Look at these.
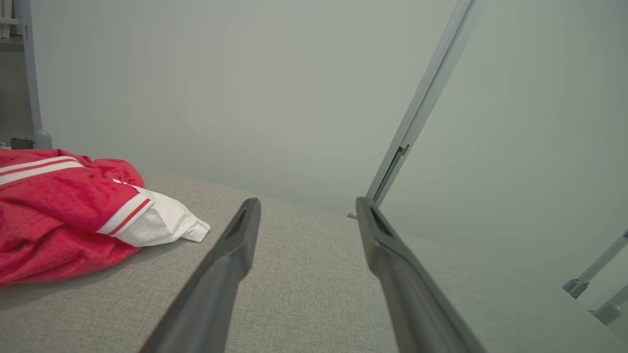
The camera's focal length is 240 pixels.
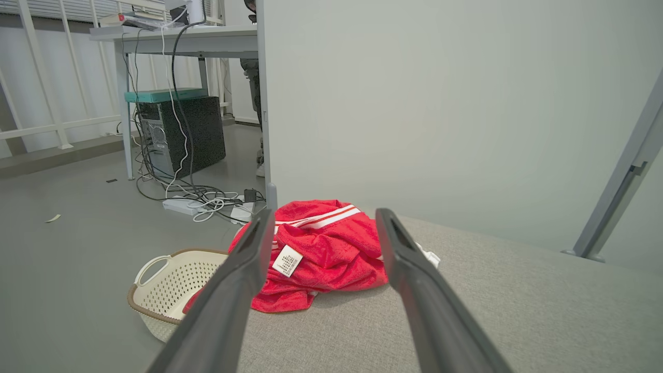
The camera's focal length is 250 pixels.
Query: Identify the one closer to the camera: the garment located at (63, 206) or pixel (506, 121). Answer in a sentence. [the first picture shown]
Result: Comparing the garment located at (63, 206) with pixel (506, 121), the nearer to the camera is the garment located at (63, 206).
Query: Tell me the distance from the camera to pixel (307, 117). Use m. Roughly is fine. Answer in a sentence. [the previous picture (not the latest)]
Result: The distance from the camera to pixel (307, 117) comes out to 0.67 meters.
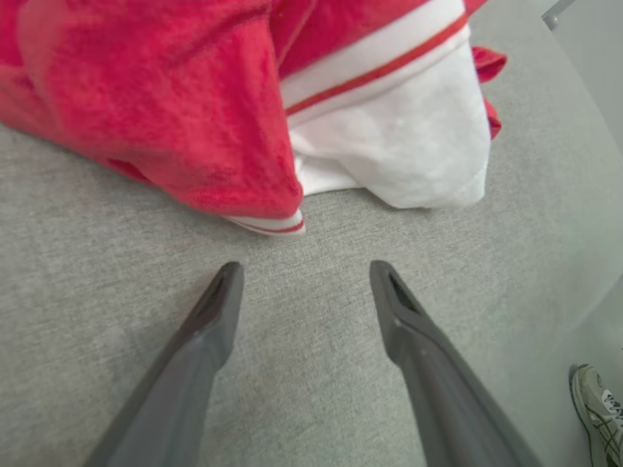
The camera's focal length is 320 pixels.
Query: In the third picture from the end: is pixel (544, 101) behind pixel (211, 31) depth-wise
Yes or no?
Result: yes
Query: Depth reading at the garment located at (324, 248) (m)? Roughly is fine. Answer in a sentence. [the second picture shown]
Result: Measured from the camera, the garment located at (324, 248) is 0.31 meters away.
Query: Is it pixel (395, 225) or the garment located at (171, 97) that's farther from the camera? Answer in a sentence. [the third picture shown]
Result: Between the garment located at (171, 97) and pixel (395, 225), the one that lies farther from the camera is pixel (395, 225).
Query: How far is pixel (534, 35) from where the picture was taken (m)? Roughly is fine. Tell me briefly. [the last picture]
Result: The camera sees pixel (534, 35) at a depth of 0.35 meters.
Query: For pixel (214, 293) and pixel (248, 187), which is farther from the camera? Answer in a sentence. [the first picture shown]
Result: Looking at pixel (214, 293) and pixel (248, 187), the one further back is pixel (248, 187).
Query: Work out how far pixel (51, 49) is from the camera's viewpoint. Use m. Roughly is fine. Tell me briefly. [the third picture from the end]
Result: The range from the camera to pixel (51, 49) is 0.56 meters.
